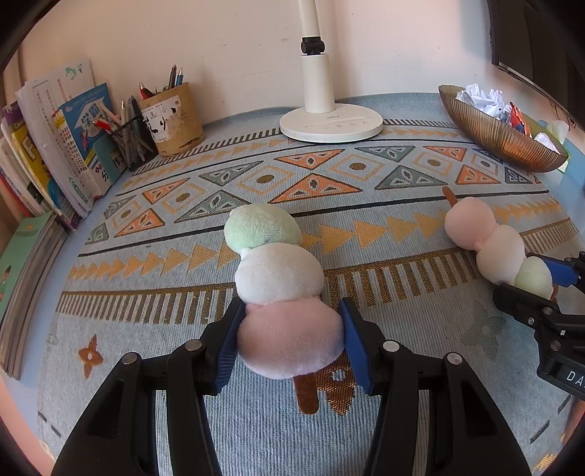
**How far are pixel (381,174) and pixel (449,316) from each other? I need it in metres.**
0.154 metres.

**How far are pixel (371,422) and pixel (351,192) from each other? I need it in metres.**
0.178 metres.

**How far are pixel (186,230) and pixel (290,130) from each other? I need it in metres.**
0.187 metres.

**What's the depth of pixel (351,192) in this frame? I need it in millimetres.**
195 millimetres.

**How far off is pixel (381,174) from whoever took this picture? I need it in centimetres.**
20.9 centimetres.

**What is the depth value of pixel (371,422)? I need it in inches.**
3.2 inches.

